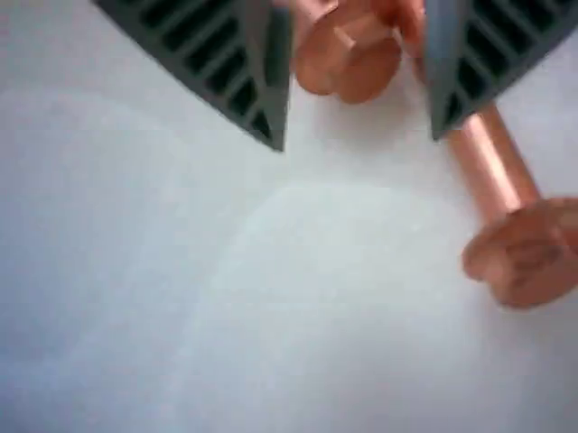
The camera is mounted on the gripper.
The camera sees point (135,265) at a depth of 17.2 cm.
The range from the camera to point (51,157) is 15.8 cm.
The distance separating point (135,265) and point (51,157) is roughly 5.3 cm.
